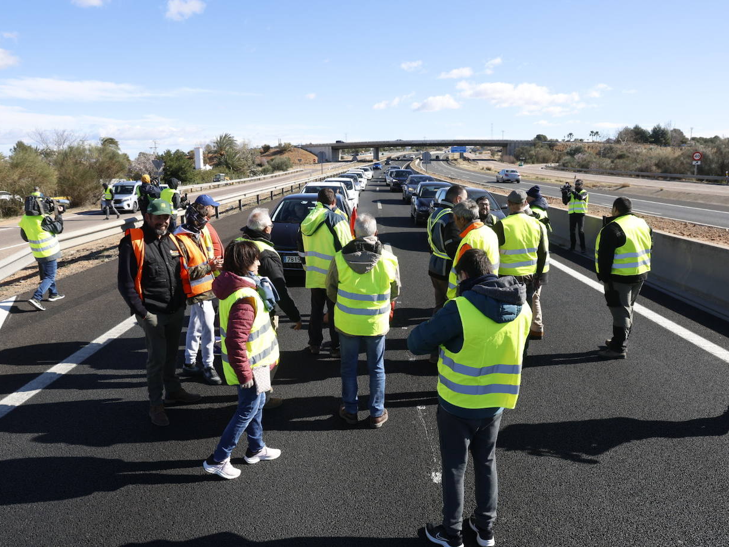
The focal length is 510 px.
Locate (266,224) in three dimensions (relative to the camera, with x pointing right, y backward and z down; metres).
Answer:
(-1.04, -5.36, -0.52)

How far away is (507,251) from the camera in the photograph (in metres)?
6.23

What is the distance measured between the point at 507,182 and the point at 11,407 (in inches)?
1929

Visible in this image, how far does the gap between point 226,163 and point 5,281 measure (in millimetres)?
64522

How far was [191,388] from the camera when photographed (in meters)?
5.45

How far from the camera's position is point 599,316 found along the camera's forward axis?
7905mm

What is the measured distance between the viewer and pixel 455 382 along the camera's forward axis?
3054mm

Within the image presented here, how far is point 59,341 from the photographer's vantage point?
6.77 meters

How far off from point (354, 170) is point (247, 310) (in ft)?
143

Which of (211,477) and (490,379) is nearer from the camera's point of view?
(490,379)

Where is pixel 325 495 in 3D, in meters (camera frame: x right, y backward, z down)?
(-0.29, -3.67, 1.61)

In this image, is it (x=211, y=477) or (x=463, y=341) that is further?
(x=211, y=477)

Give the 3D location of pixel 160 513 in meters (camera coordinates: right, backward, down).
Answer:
(-1.40, -3.45, 1.65)

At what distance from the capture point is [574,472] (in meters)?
3.96

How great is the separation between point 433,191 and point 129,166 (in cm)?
4306

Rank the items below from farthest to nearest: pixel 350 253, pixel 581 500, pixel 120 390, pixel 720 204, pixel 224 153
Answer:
pixel 224 153 > pixel 720 204 > pixel 120 390 > pixel 350 253 > pixel 581 500

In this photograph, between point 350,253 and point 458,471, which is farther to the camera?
point 350,253

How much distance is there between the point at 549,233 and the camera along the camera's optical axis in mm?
16438

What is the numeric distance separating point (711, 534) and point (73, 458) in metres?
4.67

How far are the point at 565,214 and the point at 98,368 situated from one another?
525 inches

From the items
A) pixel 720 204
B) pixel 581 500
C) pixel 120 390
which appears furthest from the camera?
pixel 720 204

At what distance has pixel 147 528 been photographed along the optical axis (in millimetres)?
3305

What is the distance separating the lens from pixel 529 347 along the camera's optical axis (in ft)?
21.6
